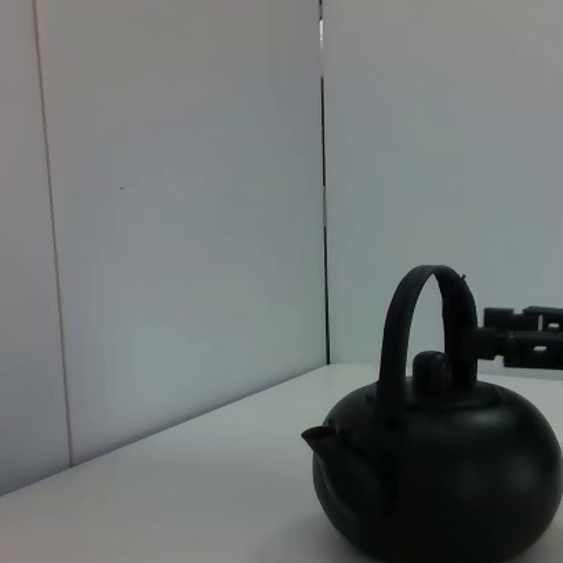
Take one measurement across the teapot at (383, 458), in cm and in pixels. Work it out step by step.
Physical size ≈ 11.8 cm
Opposite edges: (317, 497), (505, 389)
Size in pixels = √((505 - 317)² + (497 - 389)²) = 217 px
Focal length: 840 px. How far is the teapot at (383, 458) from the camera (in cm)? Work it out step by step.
Depth = focal length × physical size / size in pixels = 840 × 11.8 / 217 = 45.7 cm
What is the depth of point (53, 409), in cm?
64.7
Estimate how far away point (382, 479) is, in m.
0.421
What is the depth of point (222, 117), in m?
0.792
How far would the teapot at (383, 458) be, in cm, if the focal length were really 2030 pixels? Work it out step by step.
Depth = focal length × physical size / size in pixels = 2030 × 11.8 / 217 = 110.4 cm
